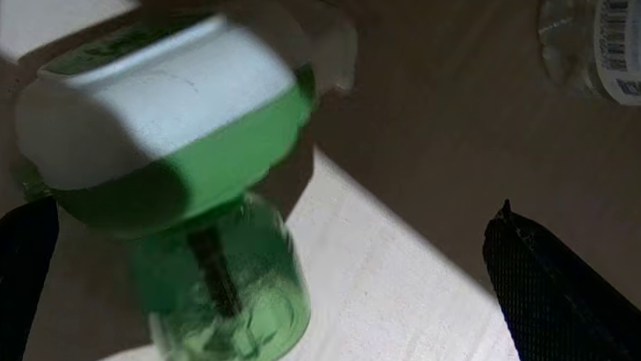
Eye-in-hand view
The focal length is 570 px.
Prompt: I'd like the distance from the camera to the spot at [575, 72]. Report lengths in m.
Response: ~0.236 m

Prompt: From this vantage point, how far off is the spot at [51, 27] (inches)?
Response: ~5.3 in

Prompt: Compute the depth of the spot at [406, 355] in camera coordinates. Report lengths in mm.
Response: ~234 mm

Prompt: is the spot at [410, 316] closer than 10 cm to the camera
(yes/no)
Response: no

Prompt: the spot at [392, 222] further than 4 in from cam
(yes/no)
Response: yes

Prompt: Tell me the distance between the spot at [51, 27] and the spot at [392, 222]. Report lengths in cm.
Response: ~13.3 cm

